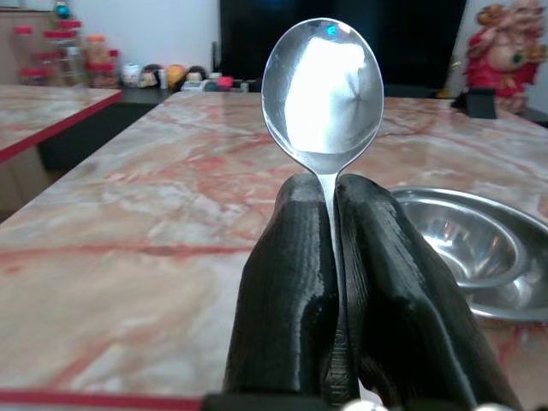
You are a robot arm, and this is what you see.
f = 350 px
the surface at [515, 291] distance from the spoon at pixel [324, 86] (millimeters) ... 249
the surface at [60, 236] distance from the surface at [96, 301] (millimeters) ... 113
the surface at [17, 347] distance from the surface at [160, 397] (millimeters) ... 111
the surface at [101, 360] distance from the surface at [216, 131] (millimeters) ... 492
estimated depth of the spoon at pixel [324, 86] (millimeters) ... 117
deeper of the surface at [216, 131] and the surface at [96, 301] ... surface at [216, 131]
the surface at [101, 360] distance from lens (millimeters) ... 230
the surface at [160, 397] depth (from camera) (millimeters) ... 211
